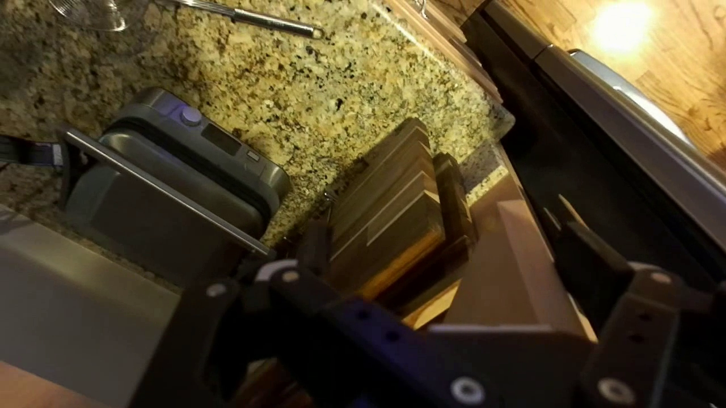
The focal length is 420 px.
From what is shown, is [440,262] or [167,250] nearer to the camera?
[440,262]

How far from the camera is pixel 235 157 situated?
0.705m

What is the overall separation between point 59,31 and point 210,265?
0.444 m

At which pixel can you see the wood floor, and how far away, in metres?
[678,71], 1.561 metres

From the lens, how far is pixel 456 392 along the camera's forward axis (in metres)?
0.069

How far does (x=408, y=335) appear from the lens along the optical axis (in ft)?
0.281

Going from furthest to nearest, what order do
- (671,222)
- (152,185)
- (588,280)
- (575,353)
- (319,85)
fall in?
(319,85), (152,185), (671,222), (588,280), (575,353)

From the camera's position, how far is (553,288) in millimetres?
138

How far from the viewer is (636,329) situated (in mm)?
88

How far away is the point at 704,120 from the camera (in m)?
1.661

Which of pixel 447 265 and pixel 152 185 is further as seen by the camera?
pixel 152 185

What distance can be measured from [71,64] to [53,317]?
1.368 feet

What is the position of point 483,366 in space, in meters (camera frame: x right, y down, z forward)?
(0.024, 0.033, 0.084)

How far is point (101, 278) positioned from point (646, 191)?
0.861 metres

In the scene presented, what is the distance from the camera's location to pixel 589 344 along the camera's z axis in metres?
0.090

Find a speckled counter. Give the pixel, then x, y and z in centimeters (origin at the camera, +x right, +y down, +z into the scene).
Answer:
[272,102], at (-15.9, -17.5, 71.0)

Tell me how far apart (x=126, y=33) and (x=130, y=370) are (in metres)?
0.550

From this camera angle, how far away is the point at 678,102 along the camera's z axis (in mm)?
1624

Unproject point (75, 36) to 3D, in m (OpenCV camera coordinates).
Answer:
(-0.466, -0.270, 0.667)
